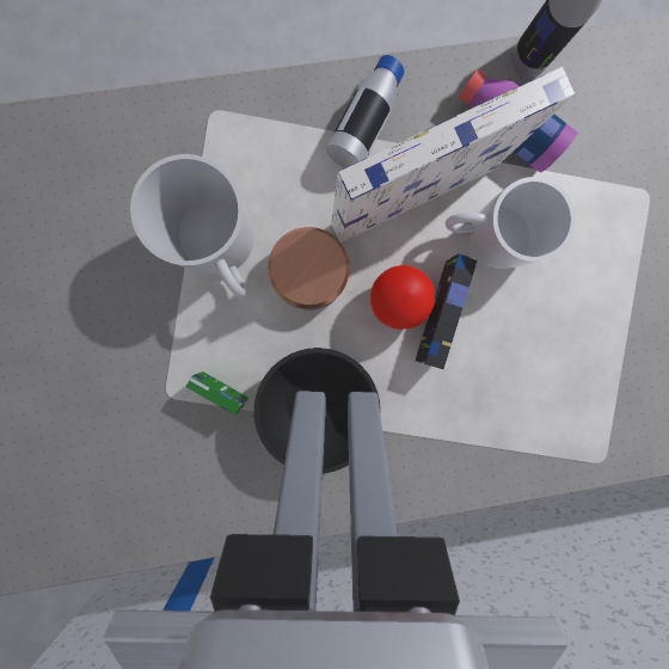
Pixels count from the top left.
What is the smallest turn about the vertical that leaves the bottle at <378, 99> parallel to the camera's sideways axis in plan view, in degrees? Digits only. 62
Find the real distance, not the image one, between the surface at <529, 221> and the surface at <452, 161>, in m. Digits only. 0.166
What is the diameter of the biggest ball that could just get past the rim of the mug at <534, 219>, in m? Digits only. 0.072
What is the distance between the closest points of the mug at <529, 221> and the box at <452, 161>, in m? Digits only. 0.031
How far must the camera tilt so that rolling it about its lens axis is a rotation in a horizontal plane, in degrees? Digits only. 3
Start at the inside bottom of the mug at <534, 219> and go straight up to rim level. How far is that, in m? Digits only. 0.064
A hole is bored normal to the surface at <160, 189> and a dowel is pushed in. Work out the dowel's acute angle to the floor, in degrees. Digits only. 3
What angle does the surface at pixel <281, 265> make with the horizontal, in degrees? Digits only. 0
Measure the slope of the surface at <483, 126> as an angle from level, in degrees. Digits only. 0
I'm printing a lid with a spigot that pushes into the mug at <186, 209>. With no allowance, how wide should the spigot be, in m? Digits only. 0.087
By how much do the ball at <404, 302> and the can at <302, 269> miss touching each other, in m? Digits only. 0.026
